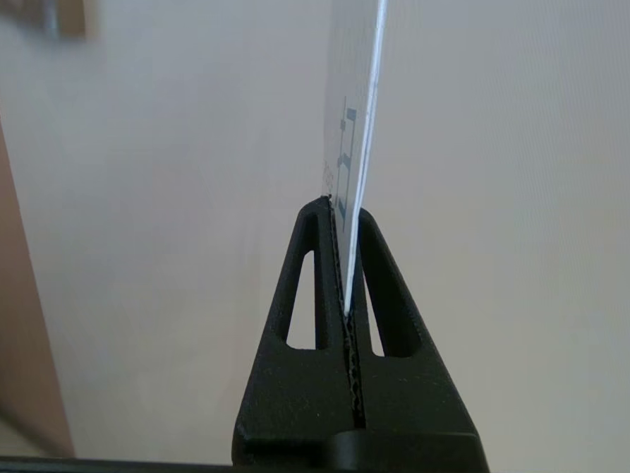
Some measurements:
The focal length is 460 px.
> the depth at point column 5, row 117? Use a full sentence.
The camera sees point column 5, row 117 at a depth of 367 mm.
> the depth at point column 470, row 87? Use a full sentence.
The camera sees point column 470, row 87 at a depth of 223 mm.
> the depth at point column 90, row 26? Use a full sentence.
The camera sees point column 90, row 26 at a depth of 289 mm.
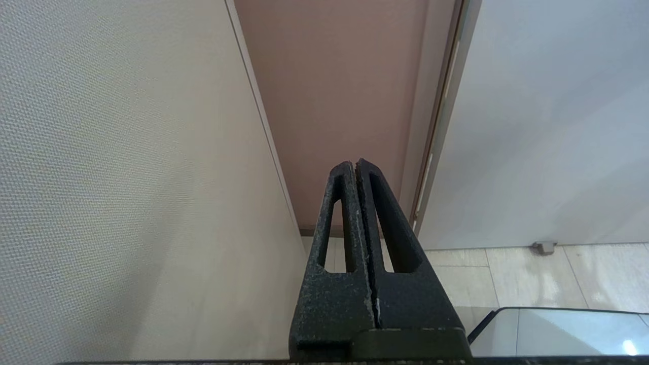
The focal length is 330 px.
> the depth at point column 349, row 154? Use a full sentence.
The camera sees point column 349, row 154 at a depth of 675 mm.
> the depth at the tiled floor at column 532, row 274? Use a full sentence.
The camera sees the tiled floor at column 532, row 274 at a depth of 759 mm.
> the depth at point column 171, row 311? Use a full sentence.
The camera sees point column 171, row 311 at a depth of 245 mm.
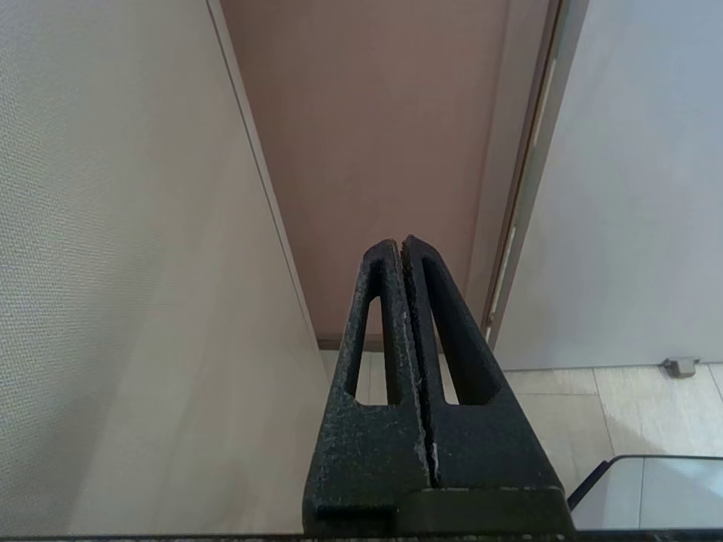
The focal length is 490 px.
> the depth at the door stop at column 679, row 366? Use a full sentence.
The camera sees the door stop at column 679, row 366 at a depth of 778 mm.
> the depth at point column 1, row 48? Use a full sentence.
The camera sees point column 1, row 48 at a depth of 172 mm.
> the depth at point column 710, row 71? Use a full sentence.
The camera sees point column 710, row 71 at a depth of 422 mm.
